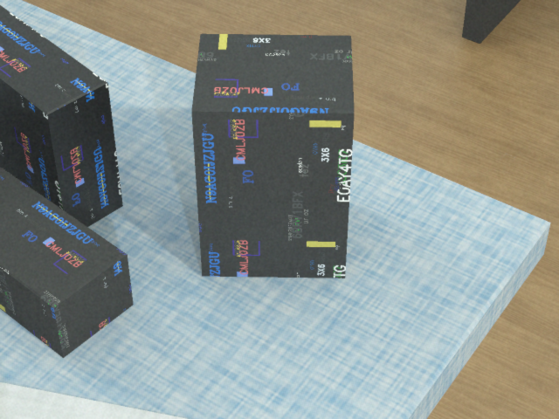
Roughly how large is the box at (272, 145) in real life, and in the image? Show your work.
True size ≈ 12.6 cm
Opposite edges: (271, 277), (273, 35)
Size in the image = √((273 - 271)² + (277 - 35)²) = 242 px
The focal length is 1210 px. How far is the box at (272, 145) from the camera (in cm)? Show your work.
Distance = focal length · true size / size in the image = 1210 · 12.6 / 242 = 63.0 cm
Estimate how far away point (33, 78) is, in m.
0.614
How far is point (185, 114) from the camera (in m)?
0.732
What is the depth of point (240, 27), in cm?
204.6
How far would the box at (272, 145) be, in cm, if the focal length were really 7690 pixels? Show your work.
Distance = focal length · true size / size in the image = 7690 · 12.6 / 242 = 400.4 cm
